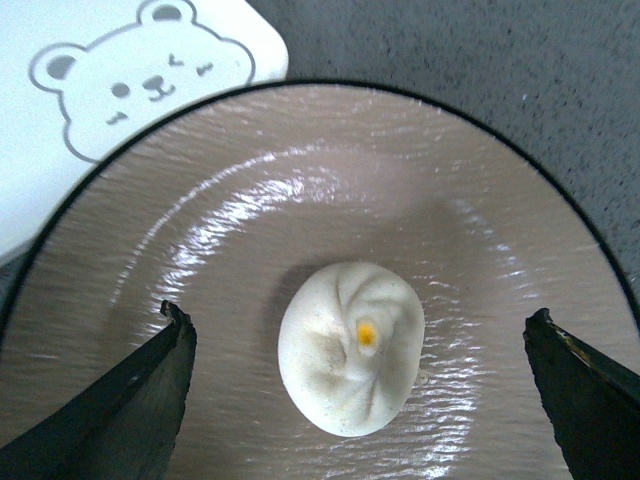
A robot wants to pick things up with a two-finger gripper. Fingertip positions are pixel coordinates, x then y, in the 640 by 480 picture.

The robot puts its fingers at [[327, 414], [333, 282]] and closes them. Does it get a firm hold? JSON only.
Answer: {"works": false, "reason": "too_narrow"}

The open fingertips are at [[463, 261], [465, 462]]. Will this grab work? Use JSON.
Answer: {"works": false, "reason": "misses"}

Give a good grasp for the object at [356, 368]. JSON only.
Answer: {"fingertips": [[283, 265], [418, 437]]}

